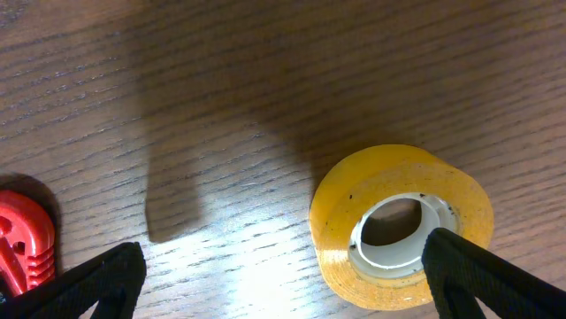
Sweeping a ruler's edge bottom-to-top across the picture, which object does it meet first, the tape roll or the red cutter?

the tape roll

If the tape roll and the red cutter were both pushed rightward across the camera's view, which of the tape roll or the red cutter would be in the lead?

the tape roll

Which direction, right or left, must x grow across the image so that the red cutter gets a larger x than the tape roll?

left

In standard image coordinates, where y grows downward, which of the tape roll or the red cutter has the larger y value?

the tape roll

